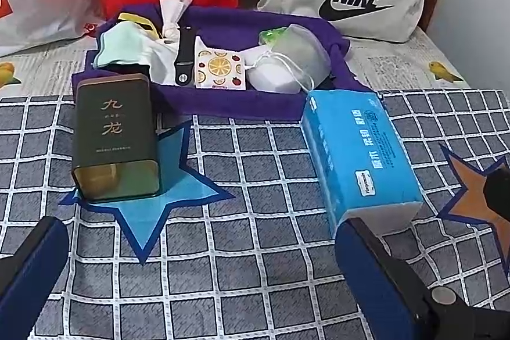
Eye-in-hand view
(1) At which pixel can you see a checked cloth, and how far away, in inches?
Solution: (x=208, y=301), 10.8 in
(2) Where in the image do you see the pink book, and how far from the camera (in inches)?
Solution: I'd need a view that shows the pink book, and this one doesn't.
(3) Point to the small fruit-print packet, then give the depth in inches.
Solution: (x=220, y=68), 17.4 in
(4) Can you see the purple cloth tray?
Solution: yes
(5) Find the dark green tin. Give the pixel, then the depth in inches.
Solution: (x=115, y=138), 12.6 in
